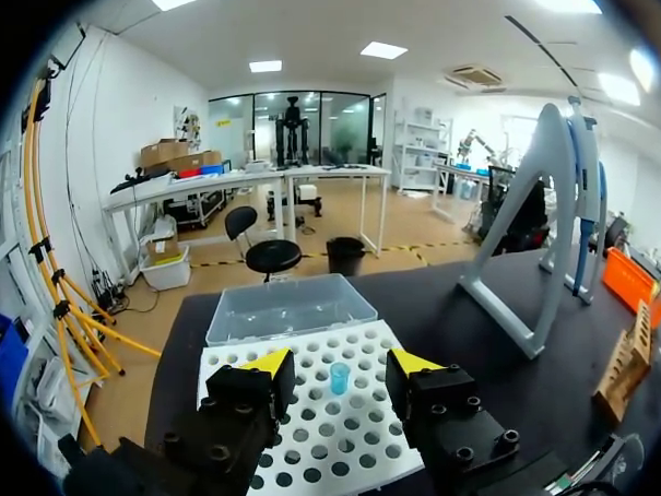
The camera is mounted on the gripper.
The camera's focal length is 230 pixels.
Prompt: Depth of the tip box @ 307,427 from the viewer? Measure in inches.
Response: 3.4 in

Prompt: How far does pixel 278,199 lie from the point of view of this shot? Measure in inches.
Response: 62.2 in

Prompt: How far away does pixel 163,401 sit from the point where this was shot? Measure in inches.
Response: 5.3 in

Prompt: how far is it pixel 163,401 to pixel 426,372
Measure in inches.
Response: 8.6 in

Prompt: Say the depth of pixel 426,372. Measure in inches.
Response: 2.8 in

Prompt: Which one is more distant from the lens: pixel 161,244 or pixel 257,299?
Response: pixel 161,244

